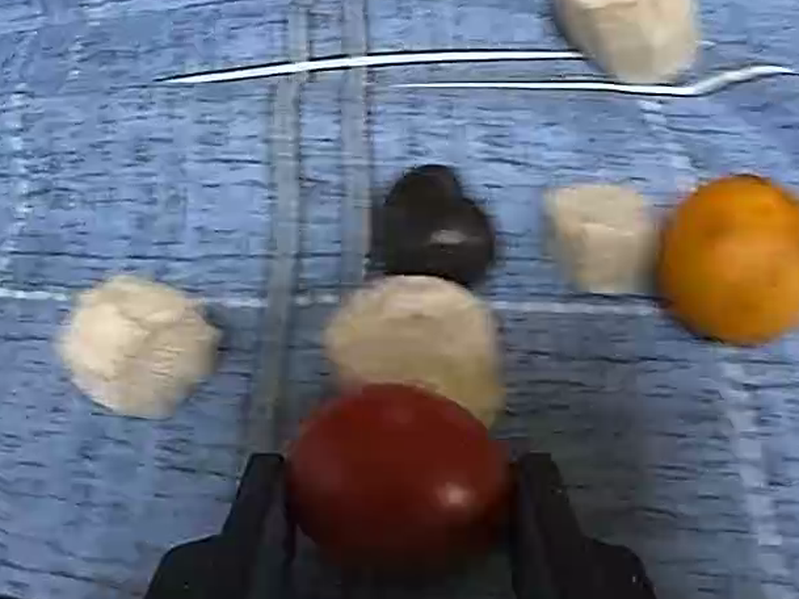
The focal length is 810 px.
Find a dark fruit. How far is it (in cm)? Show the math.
Location: (429, 225)
Opposite edges: (375, 214), (493, 231)
Span in pixels = sqrt((493 - 375)**2 + (231 - 214)**2) = 119 px
True span ~ 2.3 cm
Distance from the camera = focal length * true span / span in pixels = 810 * 2.3 / 119 = 15.7 cm
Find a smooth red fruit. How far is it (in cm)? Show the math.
Location: (400, 480)
Opposite edges: (287, 478), (509, 478)
Span in pixels = 509 - 287 = 222 px
True span ~ 3.0 cm
Distance from the camera = focal length * true span / span in pixels = 810 * 3.0 / 222 = 10.9 cm
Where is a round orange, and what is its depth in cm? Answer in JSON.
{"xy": [743, 255], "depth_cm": 12.9}
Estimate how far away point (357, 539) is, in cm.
10.3
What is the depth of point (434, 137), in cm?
18.2
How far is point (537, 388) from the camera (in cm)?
14.3
